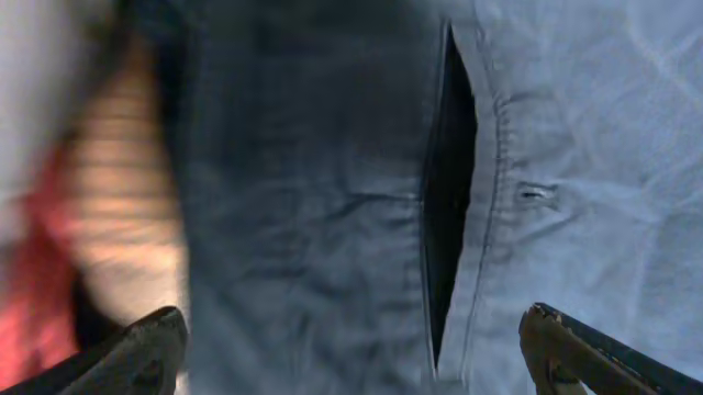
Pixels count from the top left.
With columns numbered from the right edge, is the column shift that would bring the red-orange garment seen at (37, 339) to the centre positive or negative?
negative
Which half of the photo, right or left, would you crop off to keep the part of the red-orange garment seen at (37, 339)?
right
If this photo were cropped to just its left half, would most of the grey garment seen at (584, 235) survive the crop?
no
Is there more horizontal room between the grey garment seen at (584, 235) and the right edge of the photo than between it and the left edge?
no
